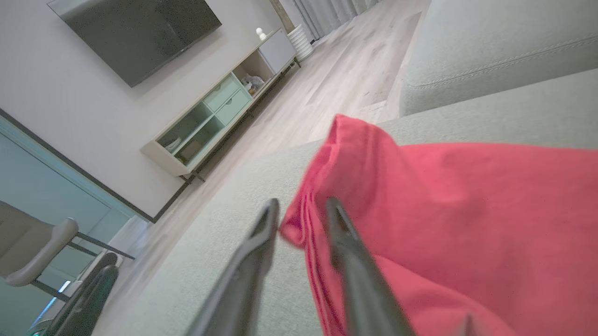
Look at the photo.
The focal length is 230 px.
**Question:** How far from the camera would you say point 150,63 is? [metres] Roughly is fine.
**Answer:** 1.9 m

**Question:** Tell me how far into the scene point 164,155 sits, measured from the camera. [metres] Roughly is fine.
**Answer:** 1.8 m

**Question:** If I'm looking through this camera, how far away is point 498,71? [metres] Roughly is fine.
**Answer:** 0.3 m

